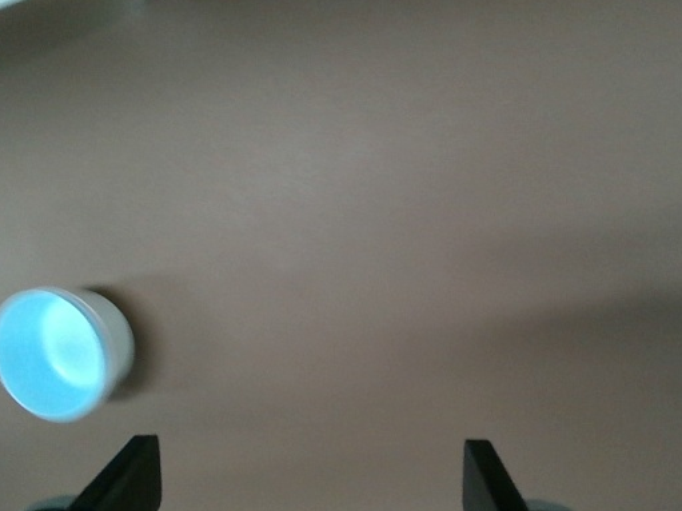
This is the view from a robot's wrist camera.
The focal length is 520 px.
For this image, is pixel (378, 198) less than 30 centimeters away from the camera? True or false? false
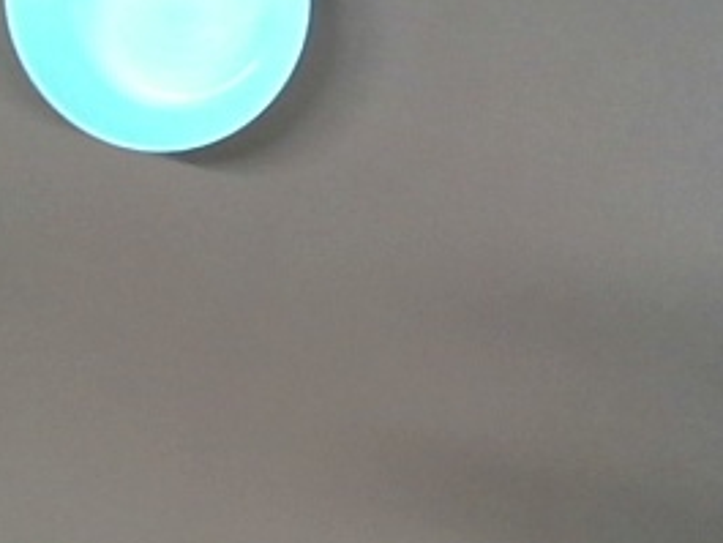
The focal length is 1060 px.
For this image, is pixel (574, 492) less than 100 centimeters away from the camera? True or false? true
